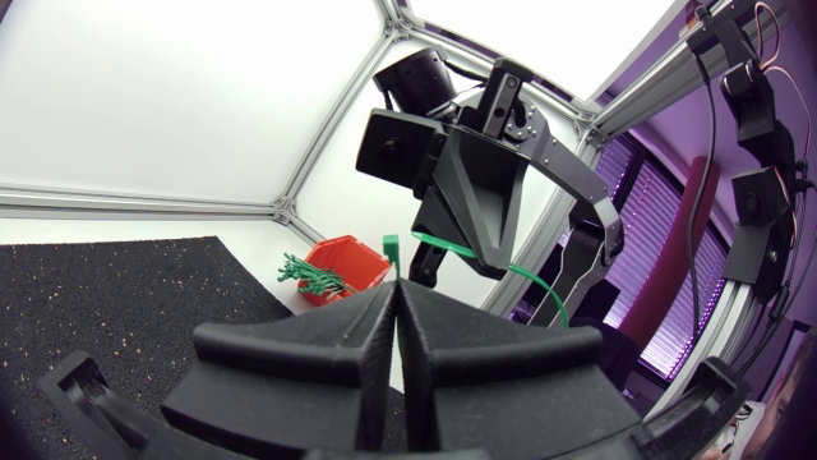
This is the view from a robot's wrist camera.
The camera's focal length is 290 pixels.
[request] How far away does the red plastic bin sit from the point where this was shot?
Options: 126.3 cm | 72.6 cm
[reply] 72.6 cm
